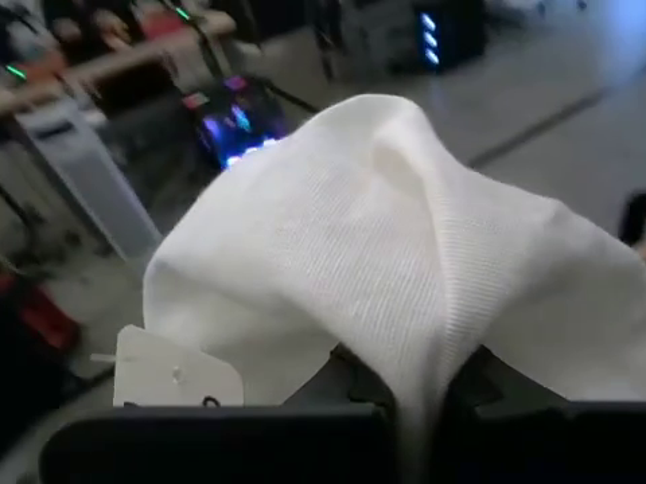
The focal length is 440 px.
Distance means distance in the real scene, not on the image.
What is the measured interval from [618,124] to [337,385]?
264.5 centimetres

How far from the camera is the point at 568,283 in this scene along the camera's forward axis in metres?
0.10

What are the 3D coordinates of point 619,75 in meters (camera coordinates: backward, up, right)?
(-2.500, 1.008, 1.797)

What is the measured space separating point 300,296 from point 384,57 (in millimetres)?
3802

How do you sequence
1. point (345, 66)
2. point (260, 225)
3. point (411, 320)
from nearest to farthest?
point (411, 320)
point (260, 225)
point (345, 66)

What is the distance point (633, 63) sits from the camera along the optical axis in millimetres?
2565

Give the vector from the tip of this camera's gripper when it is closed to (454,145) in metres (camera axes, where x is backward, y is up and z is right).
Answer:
(-2.289, 0.559, 0.719)

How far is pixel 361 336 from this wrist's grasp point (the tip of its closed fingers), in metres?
0.03

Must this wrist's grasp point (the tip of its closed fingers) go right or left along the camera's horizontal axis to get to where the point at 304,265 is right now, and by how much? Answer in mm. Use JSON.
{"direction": "left", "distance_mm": 22}

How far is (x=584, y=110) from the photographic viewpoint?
231.5cm

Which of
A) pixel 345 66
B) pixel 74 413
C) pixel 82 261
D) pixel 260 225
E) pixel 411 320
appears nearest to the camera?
pixel 411 320

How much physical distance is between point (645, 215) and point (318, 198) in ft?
1.94

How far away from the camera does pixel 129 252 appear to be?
1.76 meters

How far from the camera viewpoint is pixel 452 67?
127.23 inches

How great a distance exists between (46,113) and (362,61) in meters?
2.60

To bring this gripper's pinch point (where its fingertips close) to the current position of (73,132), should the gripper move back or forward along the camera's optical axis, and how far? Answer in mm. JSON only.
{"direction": "forward", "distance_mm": 1488}

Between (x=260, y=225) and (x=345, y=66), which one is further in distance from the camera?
(x=345, y=66)

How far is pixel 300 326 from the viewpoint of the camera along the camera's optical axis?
10.1 centimetres

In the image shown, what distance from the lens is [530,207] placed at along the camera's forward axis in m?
0.10

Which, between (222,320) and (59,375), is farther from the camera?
(59,375)

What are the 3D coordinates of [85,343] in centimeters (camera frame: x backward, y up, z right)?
(-190.4, -43.1, -100.1)

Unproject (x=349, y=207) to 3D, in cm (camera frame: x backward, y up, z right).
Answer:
(-9.6, 0.8, 0.6)

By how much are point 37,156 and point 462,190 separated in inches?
73.86

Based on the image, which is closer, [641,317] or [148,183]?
[641,317]

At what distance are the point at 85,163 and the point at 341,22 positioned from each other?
2448mm

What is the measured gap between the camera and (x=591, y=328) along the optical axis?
102mm

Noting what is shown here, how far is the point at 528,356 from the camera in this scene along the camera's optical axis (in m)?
0.10
